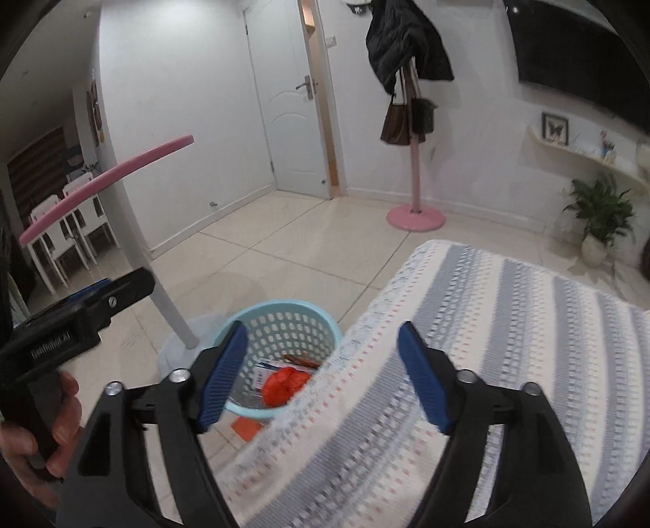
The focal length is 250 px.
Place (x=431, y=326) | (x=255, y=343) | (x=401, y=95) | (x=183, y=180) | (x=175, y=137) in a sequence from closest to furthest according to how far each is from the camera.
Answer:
(x=431, y=326) → (x=255, y=343) → (x=401, y=95) → (x=175, y=137) → (x=183, y=180)

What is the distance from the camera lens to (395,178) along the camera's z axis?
5.440 ft

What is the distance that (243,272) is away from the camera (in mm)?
1281

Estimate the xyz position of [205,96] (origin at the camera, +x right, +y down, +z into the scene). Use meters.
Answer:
(-0.991, -1.389, 1.552)

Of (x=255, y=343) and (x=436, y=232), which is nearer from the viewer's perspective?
(x=255, y=343)

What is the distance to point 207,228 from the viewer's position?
1895mm

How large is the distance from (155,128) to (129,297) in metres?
1.987

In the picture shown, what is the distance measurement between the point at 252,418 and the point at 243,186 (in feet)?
7.121

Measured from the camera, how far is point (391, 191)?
1734 mm

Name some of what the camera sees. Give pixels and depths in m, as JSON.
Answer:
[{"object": "bed", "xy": [467, 325], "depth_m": 0.323}]

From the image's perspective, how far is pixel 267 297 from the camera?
3.562ft

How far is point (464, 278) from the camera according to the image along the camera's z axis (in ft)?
1.296

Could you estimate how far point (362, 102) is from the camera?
145.5 centimetres

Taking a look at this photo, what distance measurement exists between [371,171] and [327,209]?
1.428 ft

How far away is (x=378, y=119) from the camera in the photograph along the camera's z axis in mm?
1469

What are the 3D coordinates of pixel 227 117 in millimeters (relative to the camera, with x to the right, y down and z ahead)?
(-851, -1277, 1790)

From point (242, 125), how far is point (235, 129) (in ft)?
0.257

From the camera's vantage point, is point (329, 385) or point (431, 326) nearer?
point (329, 385)
